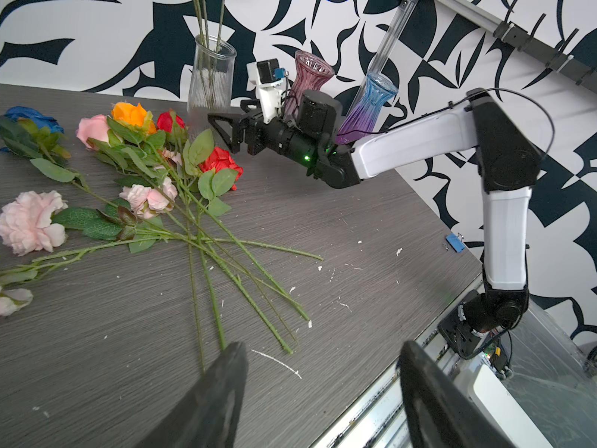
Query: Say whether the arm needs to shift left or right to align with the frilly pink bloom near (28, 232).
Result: left
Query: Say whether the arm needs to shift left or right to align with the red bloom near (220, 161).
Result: left
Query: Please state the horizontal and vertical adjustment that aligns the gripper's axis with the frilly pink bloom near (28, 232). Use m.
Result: 0.334 meters left, 0.059 meters down
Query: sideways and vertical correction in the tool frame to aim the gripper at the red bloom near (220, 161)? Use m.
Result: 0.182 meters left, 0.038 meters down
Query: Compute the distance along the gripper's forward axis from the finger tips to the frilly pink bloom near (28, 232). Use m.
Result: 0.192 meters
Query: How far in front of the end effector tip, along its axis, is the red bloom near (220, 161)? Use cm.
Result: 40.0 centimeters
